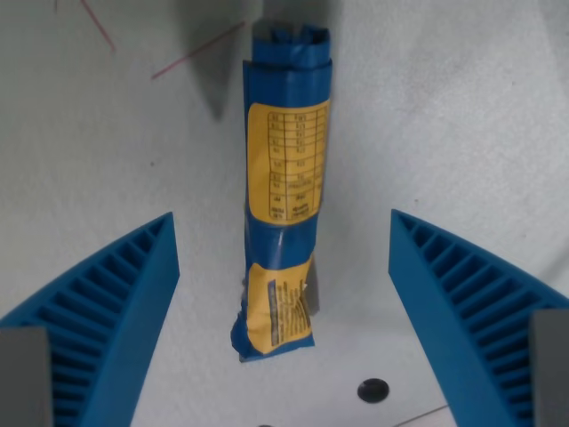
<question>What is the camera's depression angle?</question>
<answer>~64 degrees</answer>
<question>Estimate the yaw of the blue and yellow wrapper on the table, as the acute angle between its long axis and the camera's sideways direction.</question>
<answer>~89 degrees</answer>
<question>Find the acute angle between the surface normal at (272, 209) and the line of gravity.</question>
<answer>~21 degrees</answer>
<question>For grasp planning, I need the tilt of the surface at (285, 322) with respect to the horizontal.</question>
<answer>~17 degrees</answer>
